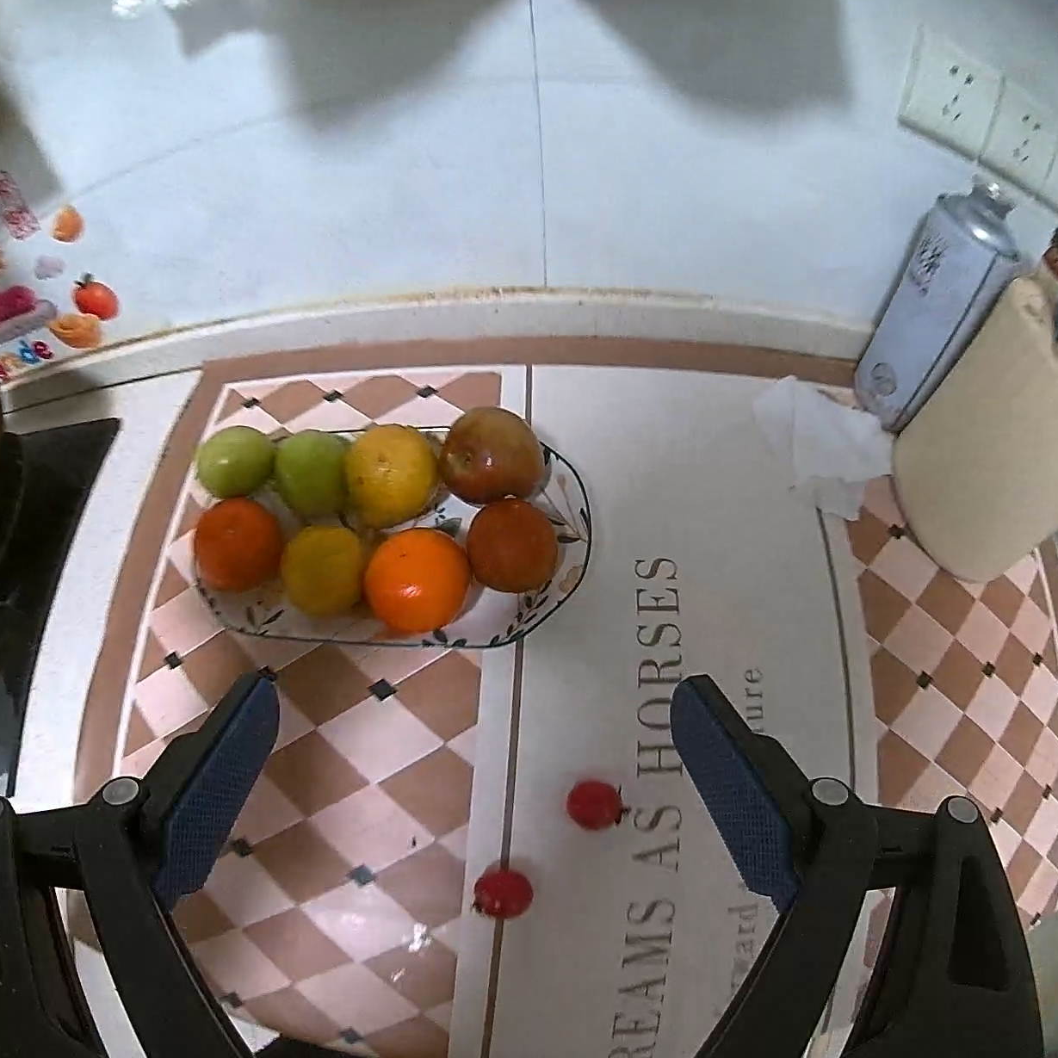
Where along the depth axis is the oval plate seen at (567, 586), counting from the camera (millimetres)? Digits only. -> 308
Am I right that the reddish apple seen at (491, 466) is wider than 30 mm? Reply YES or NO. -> YES
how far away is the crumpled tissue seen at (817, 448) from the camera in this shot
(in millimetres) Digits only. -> 350
